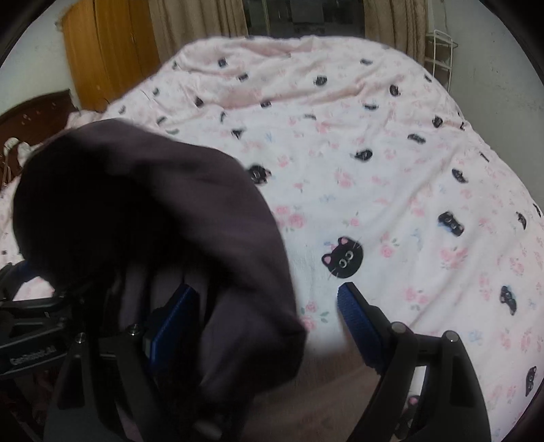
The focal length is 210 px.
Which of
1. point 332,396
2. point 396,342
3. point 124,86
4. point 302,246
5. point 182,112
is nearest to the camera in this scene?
point 396,342

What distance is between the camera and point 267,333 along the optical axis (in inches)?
3.92

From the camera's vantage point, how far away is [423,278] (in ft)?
0.396

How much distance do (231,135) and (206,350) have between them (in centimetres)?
28.8

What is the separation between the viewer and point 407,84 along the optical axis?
0.303 metres

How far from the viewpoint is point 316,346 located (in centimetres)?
10.7

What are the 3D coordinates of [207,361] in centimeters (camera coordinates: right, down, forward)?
(-3.2, 7.1, 9.3)

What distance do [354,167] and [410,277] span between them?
138mm

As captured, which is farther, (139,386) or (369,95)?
(369,95)

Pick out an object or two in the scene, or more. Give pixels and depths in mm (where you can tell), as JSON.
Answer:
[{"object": "white wire rack", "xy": [439, 54]}, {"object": "duvet", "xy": [408, 170], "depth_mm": 201}, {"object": "hood", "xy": [153, 204]}]

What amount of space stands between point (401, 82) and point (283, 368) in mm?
542

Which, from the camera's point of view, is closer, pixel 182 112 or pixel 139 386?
pixel 139 386

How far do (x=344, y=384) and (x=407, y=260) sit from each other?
101 mm

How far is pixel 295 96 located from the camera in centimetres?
37.1

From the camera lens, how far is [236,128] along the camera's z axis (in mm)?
310

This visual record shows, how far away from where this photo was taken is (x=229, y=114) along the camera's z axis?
37.1 cm

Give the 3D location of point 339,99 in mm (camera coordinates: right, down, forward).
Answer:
(146, -260, 343)

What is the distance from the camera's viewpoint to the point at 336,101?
1.115 feet
